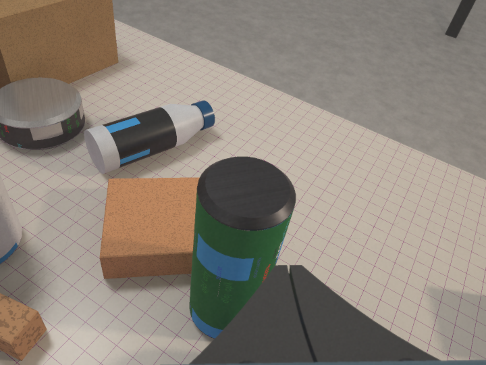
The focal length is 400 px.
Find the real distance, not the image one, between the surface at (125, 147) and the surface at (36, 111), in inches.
Approximately 3.9 in
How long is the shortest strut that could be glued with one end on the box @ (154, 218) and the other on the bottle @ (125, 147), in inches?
Approximately 1.0 in
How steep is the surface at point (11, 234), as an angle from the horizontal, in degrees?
Approximately 90°
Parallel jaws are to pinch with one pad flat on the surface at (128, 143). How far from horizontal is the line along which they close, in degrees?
Approximately 35°
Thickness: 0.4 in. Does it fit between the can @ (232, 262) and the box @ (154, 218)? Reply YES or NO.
NO
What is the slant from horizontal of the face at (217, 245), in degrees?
Approximately 90°
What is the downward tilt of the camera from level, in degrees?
Approximately 44°
